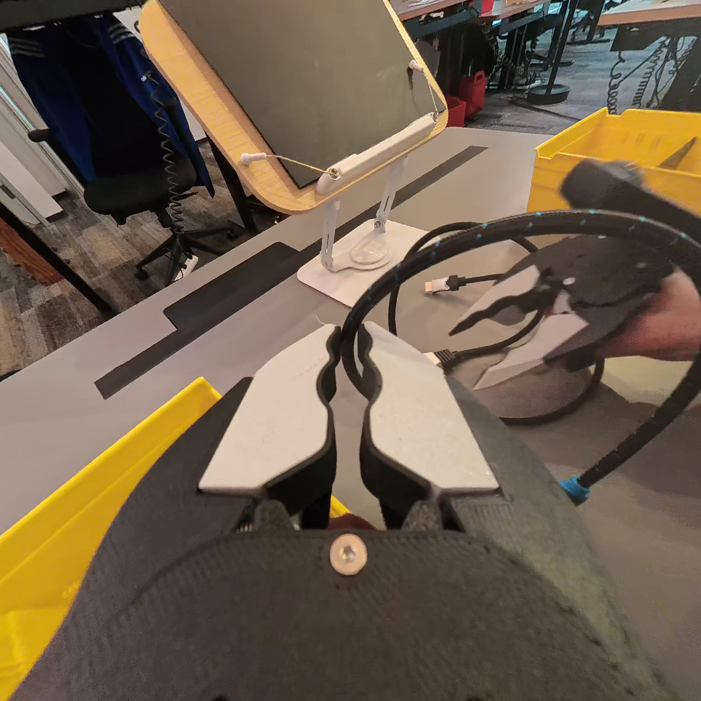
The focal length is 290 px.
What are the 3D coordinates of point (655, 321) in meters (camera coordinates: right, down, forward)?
(0.230, -0.022, 0.222)

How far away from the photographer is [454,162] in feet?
2.35

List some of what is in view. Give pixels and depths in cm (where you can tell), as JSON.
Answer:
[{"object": "black braided HDMI cable", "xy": [470, 227]}, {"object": "white stand", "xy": [352, 269], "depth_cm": 49.6}]

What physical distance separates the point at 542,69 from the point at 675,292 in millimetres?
5223

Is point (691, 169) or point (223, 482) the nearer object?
point (223, 482)

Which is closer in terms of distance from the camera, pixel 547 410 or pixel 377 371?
pixel 377 371

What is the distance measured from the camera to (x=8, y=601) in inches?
8.26

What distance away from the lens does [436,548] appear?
4.9 centimetres

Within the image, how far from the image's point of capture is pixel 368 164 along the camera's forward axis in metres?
0.35

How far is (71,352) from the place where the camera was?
0.48 m

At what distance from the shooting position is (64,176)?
310.4 cm

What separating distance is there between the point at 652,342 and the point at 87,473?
440 millimetres

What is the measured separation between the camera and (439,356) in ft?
1.13

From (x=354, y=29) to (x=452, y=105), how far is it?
2.91 meters

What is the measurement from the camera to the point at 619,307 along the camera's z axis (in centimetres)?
21.4

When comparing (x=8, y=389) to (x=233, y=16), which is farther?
(x=8, y=389)

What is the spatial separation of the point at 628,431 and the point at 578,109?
383.0cm

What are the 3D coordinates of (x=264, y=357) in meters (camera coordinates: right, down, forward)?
(-0.119, 0.009, 0.406)
